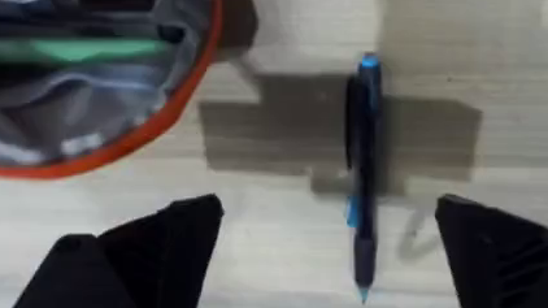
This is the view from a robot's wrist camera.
So how far away from us is the spot at pixel (x=430, y=94) in this picture in mm? Tell me briefly.
Answer:
Around 207 mm.
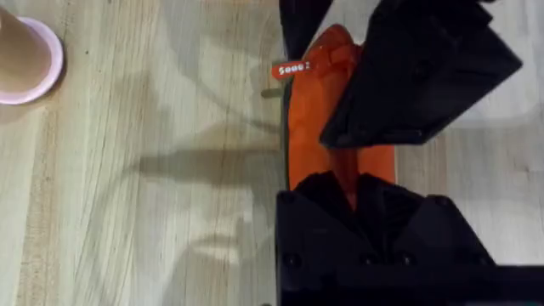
So how far away from us is the spot at pixel (x=530, y=110) in this picture in mm? Tell me briefly.
Answer:
Around 290 mm.
